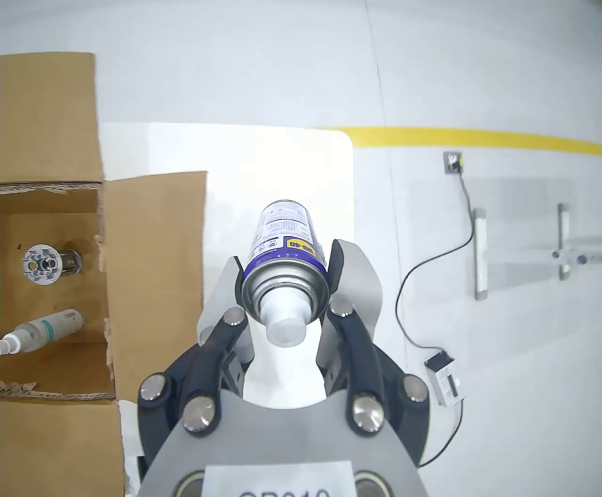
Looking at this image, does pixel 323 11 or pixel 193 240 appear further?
pixel 323 11

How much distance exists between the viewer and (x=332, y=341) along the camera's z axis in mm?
84

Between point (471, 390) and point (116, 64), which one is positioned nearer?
point (116, 64)

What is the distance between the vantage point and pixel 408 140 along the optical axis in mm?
1127

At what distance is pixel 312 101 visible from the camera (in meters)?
1.032

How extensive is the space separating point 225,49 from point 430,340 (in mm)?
1666

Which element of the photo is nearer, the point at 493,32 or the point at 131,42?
the point at 131,42

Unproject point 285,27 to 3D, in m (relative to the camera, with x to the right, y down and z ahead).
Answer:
(-0.071, -1.056, 1.022)

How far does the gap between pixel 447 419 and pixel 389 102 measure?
1.628m

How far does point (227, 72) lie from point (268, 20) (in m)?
0.354

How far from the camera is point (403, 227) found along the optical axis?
109.5cm

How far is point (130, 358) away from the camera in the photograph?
209 mm

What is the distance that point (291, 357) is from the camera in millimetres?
427

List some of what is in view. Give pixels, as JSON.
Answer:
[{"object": "spray can", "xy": [283, 225]}]

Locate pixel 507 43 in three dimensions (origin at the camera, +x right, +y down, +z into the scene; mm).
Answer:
(1380, -1362, 1323)

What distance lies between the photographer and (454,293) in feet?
3.746

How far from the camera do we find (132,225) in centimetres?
20.8

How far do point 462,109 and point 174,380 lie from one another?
5.557 ft
